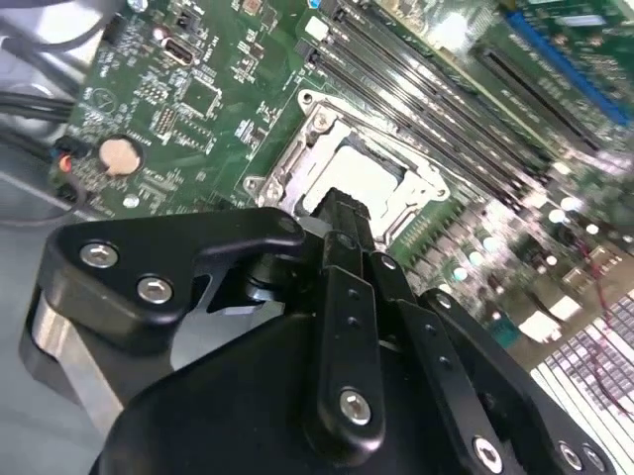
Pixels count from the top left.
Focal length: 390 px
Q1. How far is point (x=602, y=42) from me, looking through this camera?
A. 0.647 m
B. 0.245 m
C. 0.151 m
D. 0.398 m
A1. C.

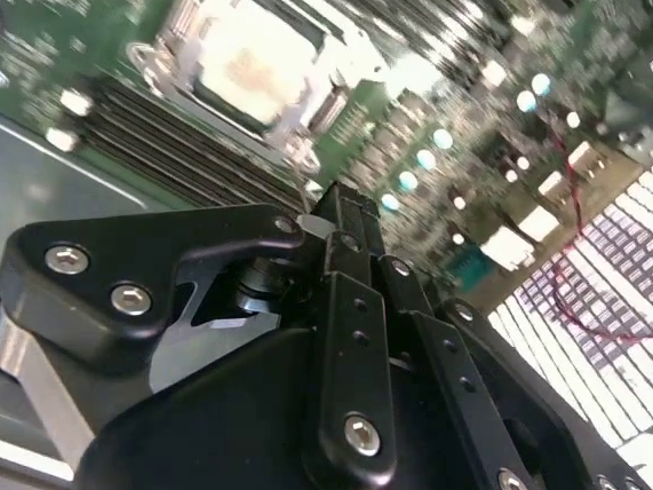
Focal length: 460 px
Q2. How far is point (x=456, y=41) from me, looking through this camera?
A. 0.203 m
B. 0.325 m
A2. A.

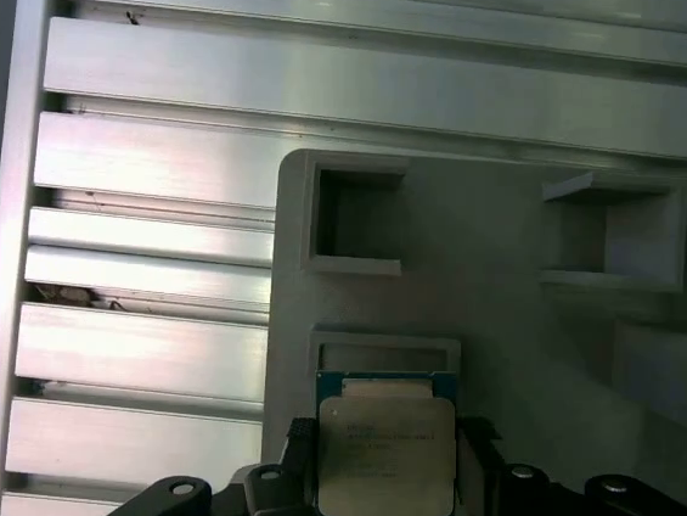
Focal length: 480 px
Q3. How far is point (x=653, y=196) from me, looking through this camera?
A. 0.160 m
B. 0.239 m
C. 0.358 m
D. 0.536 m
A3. A.

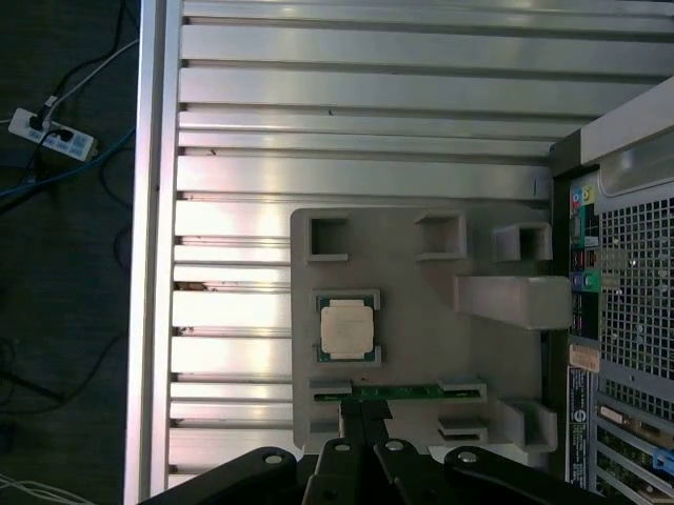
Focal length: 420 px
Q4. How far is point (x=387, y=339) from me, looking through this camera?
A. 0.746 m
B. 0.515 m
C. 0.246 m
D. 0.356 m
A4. D.

